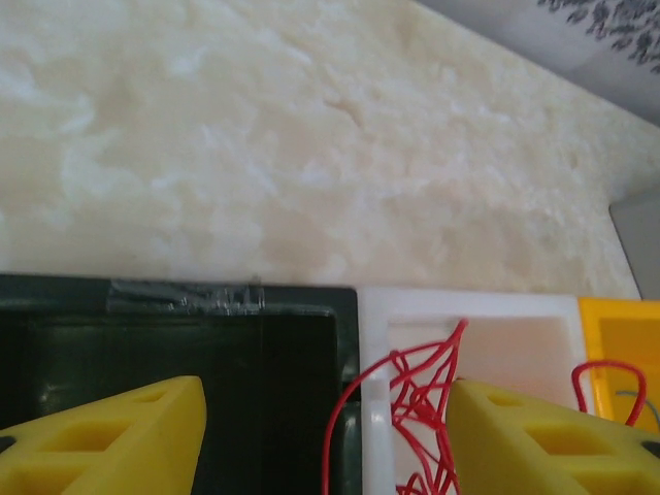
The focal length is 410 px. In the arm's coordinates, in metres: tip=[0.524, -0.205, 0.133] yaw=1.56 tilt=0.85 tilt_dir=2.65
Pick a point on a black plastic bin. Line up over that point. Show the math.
Black plastic bin: at (271, 351)
Where the gripper would land: (215, 380)
Error right in the image ≈ 0.023 m
Error up in the image ≈ 0.013 m
Image right, in the arm's axes = (cos(yaw), sin(yaw)) = (cos(1.56), sin(1.56)) = (0.011, 1.000)
Image up, in the arm's axes = (-sin(yaw), cos(yaw)) = (-1.000, 0.011)
Move = error right × image right + error up × image up = 0.023 × (0.011, 1.000) + 0.013 × (-1.000, 0.011) = (-0.013, 0.023) m
Goal = tip + move = (0.524, -0.205) + (-0.013, 0.023) = (0.511, -0.182) m
Distance to move = √((-0.013)² + 0.023²) = 0.026 m
Already lined up (within 0.02 m)? 0.026 ≥ 0.02, so no
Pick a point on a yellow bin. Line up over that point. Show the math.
Yellow bin: at (622, 329)
Where the gripper would land: (215, 380)
Error right in the image ≈ 0.205 m
Error up in the image ≈ 0.027 m
Image right, in the arm's axes = (cos(yaw), sin(yaw)) = (cos(1.56), sin(1.56)) = (0.011, 1.000)
Image up, in the arm's axes = (-sin(yaw), cos(yaw)) = (-1.000, 0.011)
Move = error right × image right + error up × image up = 0.205 × (0.011, 1.000) + 0.027 × (-1.000, 0.011) = (-0.025, 0.205) m
Goal = tip + move = (0.524, -0.205) + (-0.025, 0.205) = (0.499, 0.000) m
Distance to move = √((-0.025)² + 0.205²) = 0.207 m
Already lined up (within 0.02 m)? 0.207 ≥ 0.02, so no
